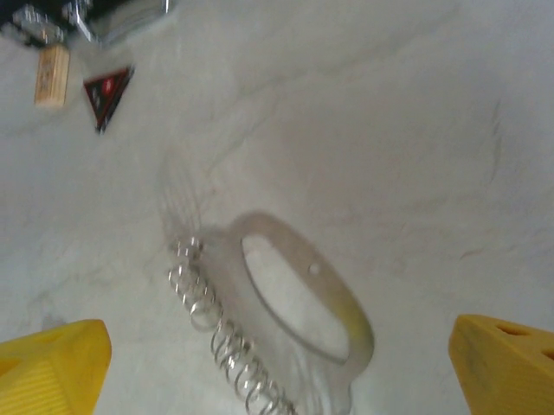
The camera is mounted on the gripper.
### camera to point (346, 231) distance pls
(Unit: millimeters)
It's 216 millimeters away.

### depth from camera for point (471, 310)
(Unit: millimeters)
Depth: 182 millimeters.

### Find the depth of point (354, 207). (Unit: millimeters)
The camera is 216 millimeters from point (354, 207).

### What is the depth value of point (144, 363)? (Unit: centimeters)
Maybe 26.4 centimeters.

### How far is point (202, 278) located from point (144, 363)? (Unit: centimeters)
It comes to 8.4 centimeters.

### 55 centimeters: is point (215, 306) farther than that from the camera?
No.

